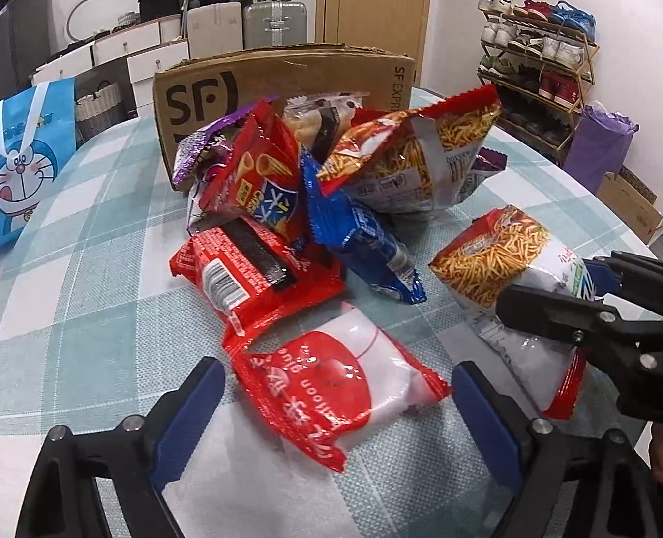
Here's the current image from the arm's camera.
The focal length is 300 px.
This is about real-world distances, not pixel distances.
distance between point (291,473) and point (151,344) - 128 mm
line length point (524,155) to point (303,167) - 485 mm
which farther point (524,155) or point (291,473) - point (524,155)
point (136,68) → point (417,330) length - 2406 mm
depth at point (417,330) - 197 mm
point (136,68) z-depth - 1452 mm
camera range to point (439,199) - 183 mm
